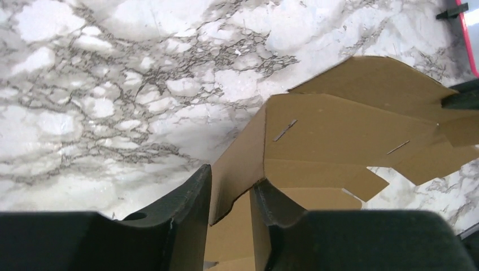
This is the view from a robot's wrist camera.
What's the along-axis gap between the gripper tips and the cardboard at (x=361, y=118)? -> 2.3 inches more.
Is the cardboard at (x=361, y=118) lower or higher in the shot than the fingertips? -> In the shot, the cardboard at (x=361, y=118) appears higher than the fingertips.
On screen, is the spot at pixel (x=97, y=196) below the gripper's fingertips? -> Yes.
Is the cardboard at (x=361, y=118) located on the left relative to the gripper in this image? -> No.
